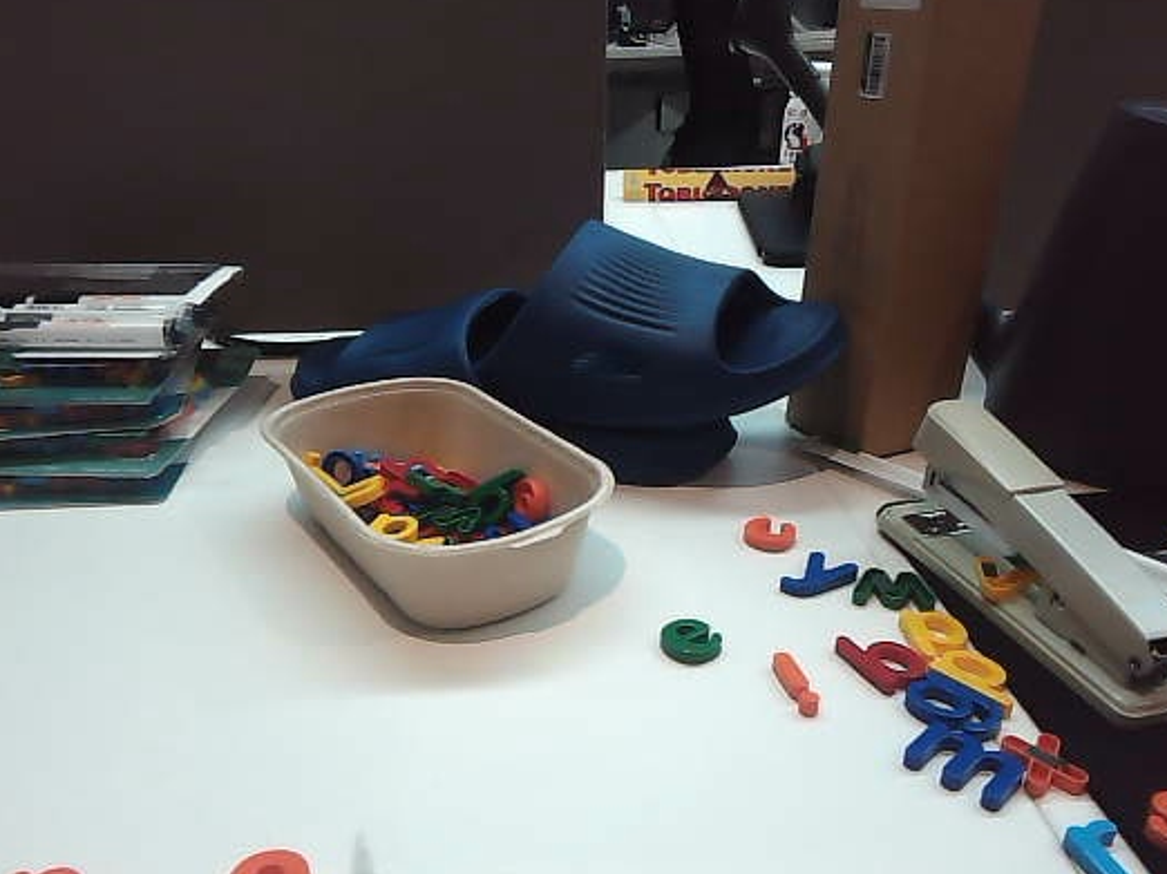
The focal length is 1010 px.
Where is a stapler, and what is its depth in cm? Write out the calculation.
Location: (995, 515)
Edges: (1004, 632), (1094, 523)
Size in the image = sqrt((1094 - 1004)**2 + (632 - 523)**2) = 141 px
True size ~ 5.2 cm
Depth = focal length * true size / size in the image = 1010 * 5.2 / 141 = 37.2 cm
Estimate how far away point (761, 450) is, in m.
0.568
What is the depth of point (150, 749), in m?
0.358
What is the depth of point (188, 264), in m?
0.613
